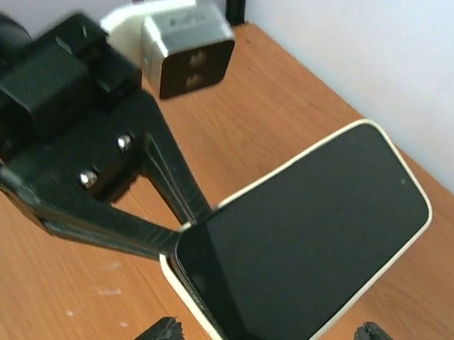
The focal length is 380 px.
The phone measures 7 centimeters across.
